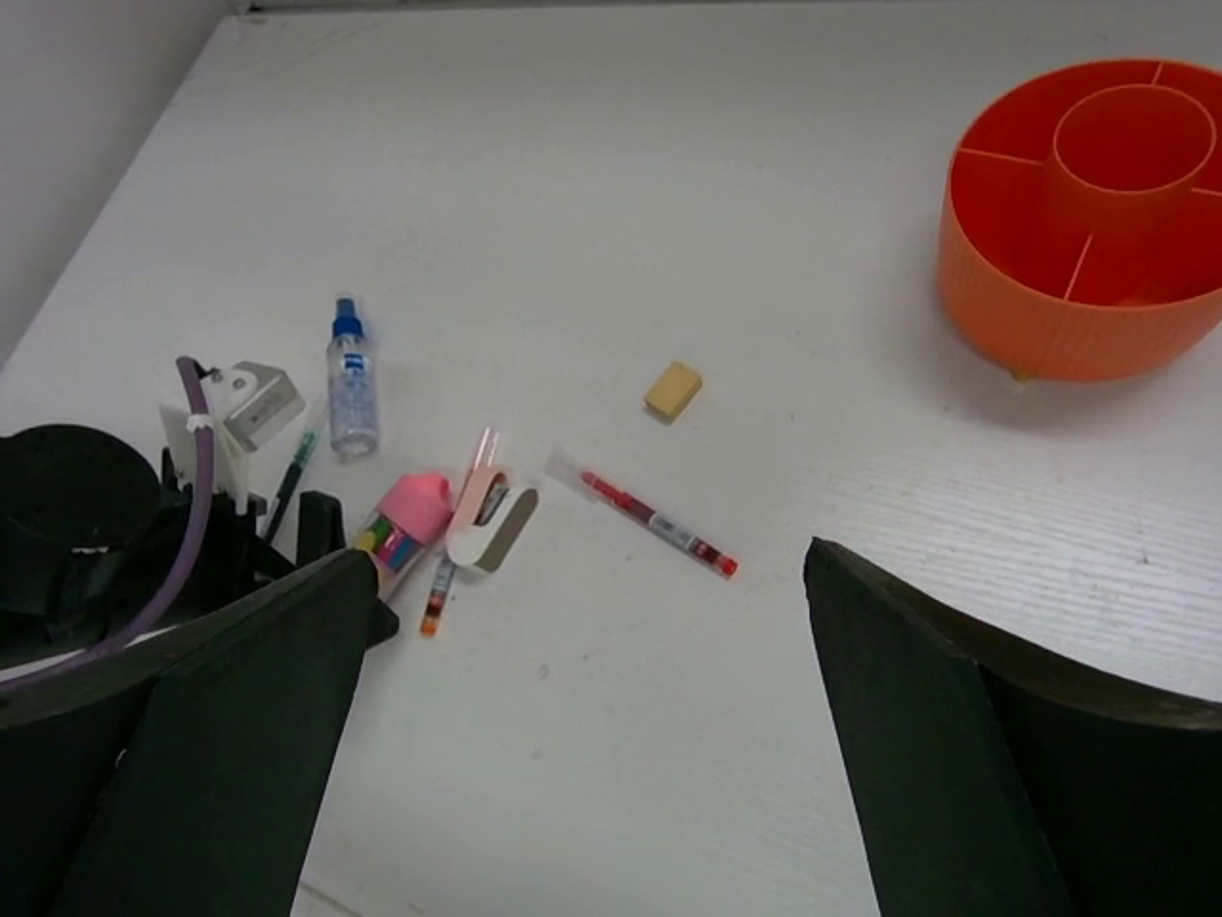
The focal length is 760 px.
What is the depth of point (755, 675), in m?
0.41
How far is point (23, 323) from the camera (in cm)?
73.6
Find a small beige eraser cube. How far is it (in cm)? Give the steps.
Pixel: (676, 386)
Edges: (654, 412), (692, 369)
Span in the image = sqrt((692 - 654)**2 + (412 - 369)**2) = 57 px
Actual span ~ 3.6 cm
Distance = focal length * actual span / span in the image = 760 * 3.6 / 57 = 48.0 cm
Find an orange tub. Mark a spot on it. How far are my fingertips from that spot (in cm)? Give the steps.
Where the fingertips would meet: pixel (588, 561), depth ~ 14.9 cm
Orange tub: pixel (1079, 249), depth ~ 35.0 cm
Forward = object depth - fingertip depth = 35.0 - 14.9 = 20.1 cm
Right of the fingertips ~ 22.3 cm
Down from the fingertips ~ -12.0 cm
Straight-line distance = sqrt(forward**2 + right**2 + down**2) = sqrt(20.1**2 + 22.3**2 + (-12.0)**2) = 32.3 cm
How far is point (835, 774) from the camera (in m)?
0.38
